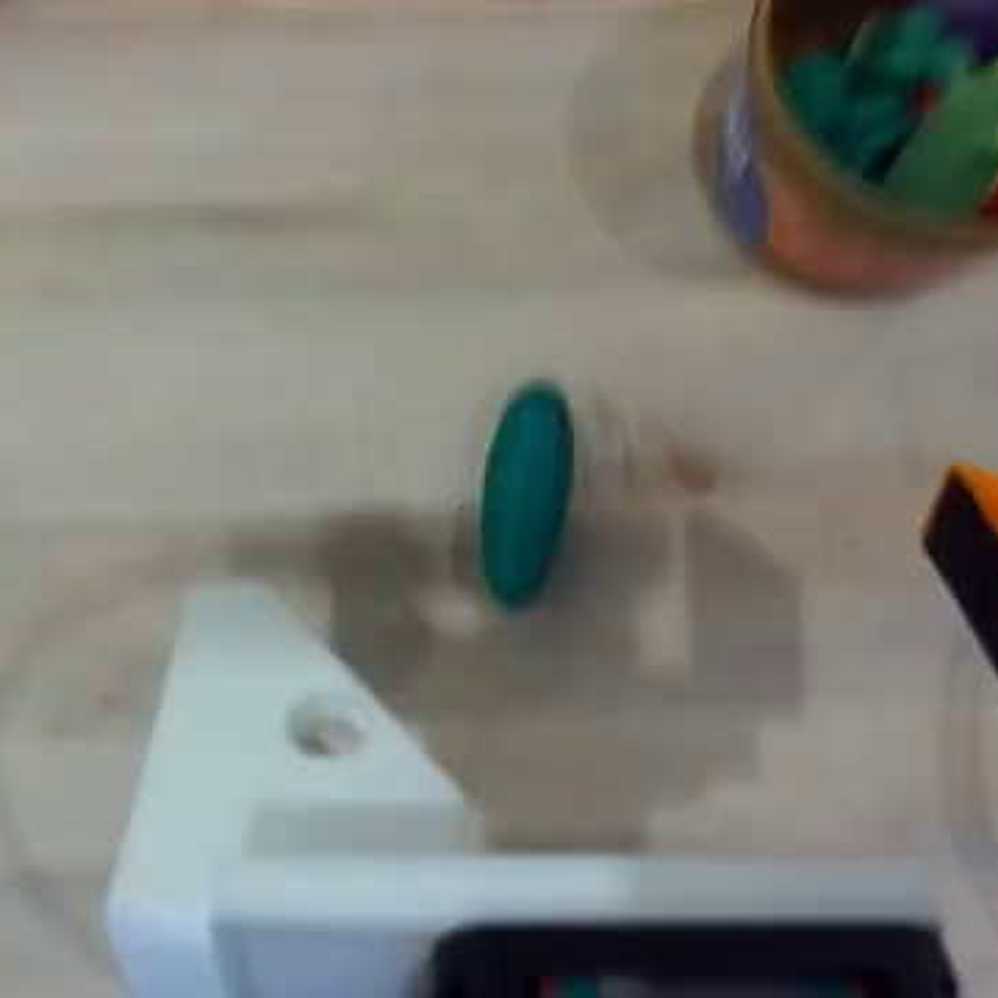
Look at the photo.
Query: Does the dark green vegetable stretch wider than 1.8 cm? Write 1 for yes and 0 for no.
Result: 1
Query: Where along the depth axis is the dark green vegetable, counting from the camera?
Result: 37.6 cm
Query: How long is the dark green vegetable please?
Result: 8.8 cm
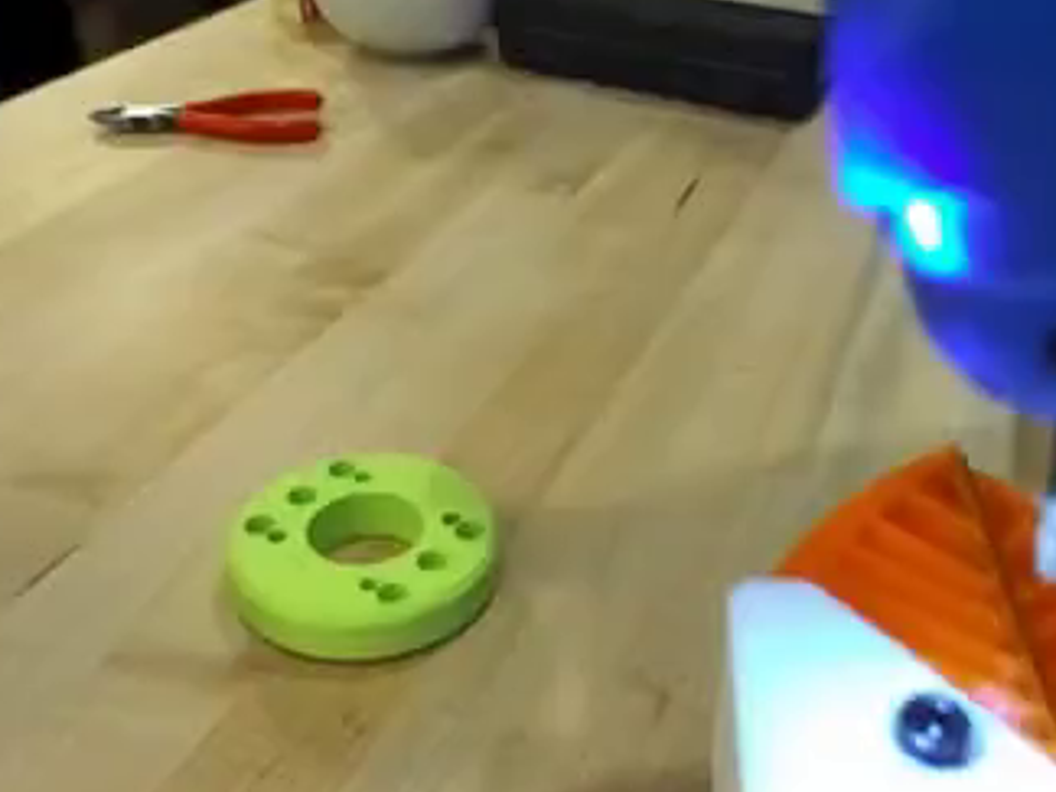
Query: Does the green holed disc stretch wider than 4.4 cm? Write 1 for yes and 0 for no.
Result: 1
Query: Where along the depth axis is the bench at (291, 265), counting from the camera?
Result: 58.6 cm
